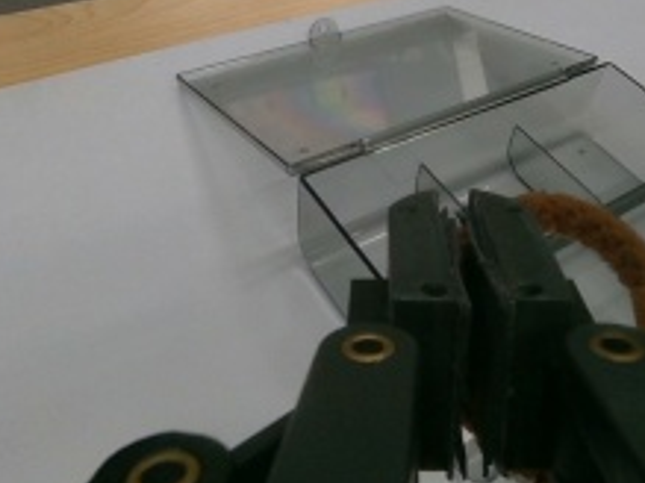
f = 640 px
| viewer distance to the spot at pixel 83,460 | 21.5cm |
| viewer distance to the spot at pixel 181,219 | 27.9cm |
| viewer distance to the spot at pixel 1,201 | 27.9cm |
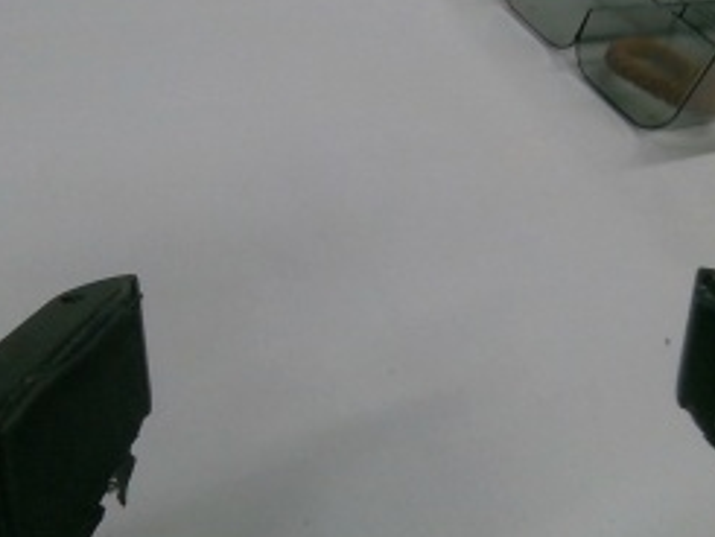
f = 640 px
| viewer distance to the spot at pixel 217,100 | 22.4cm |
| viewer distance to the spot at pixel 439,439 | 15.4cm |
| viewer distance to the spot at pixel 704,491 | 15.7cm |
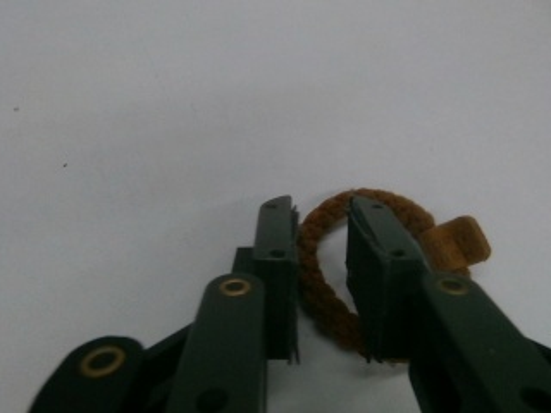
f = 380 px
| viewer distance to the spot at pixel 74,110 | 13.6cm |
| viewer distance to the spot at pixel 333,209 | 11.8cm |
| viewer distance to the spot at pixel 257,203 | 12.4cm |
